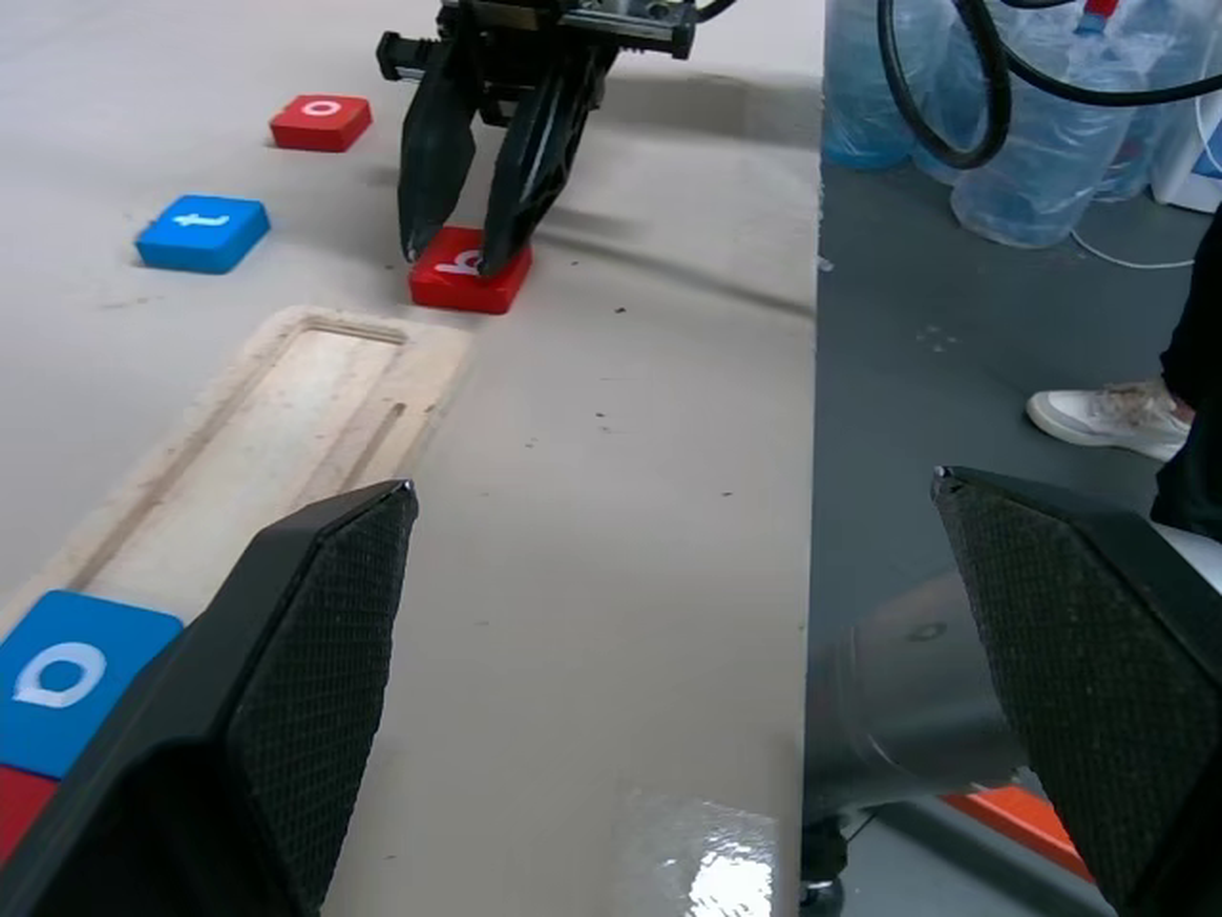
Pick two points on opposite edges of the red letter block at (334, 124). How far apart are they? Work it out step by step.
Physical span: about 3.6 cm
Endpoints: (272, 124), (369, 124)
Apparent span = 369 - 272 = 97 px
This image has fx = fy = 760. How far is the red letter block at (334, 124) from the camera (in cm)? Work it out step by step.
Depth = focal length * physical span / apparent span = 760 * 3.6 / 97 = 28.2 cm
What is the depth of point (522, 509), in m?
0.17
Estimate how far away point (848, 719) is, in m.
0.37
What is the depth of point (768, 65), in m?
0.36
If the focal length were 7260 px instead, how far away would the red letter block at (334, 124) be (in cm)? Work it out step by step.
Depth = focal length * physical span / apparent span = 7260 * 3.6 / 97 = 269.4 cm
